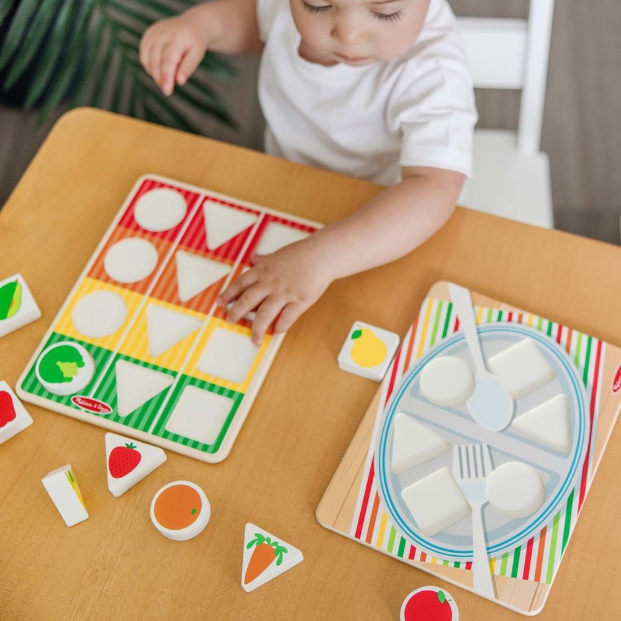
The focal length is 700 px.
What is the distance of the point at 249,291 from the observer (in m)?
0.70

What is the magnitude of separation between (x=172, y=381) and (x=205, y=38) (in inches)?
19.2

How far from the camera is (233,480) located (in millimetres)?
628

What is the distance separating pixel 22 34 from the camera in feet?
4.06

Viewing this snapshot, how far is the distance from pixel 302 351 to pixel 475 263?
0.21 metres

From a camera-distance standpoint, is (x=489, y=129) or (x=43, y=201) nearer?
(x=43, y=201)

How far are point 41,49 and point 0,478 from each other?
0.98 m

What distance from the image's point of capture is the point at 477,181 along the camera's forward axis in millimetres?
1001

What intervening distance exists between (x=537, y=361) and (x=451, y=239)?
166mm

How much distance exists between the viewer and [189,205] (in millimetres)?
772

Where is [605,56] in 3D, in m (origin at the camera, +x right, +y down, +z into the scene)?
(0.71, -0.61, 1.68)

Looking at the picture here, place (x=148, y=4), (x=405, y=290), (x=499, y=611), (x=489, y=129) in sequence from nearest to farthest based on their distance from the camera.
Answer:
1. (x=499, y=611)
2. (x=405, y=290)
3. (x=148, y=4)
4. (x=489, y=129)

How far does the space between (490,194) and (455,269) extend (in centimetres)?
31

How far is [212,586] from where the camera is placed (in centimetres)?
58

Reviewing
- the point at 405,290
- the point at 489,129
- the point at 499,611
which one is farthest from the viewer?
the point at 489,129

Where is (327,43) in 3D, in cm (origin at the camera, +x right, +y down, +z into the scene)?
(2, -29, 75)

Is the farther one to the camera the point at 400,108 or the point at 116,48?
the point at 116,48

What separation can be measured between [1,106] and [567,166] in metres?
1.31

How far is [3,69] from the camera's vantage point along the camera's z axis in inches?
60.7

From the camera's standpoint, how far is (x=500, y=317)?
69cm

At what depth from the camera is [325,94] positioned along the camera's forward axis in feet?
2.95

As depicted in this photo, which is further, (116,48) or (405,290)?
(116,48)

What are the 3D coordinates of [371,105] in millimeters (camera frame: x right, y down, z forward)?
(75, -251, 857)
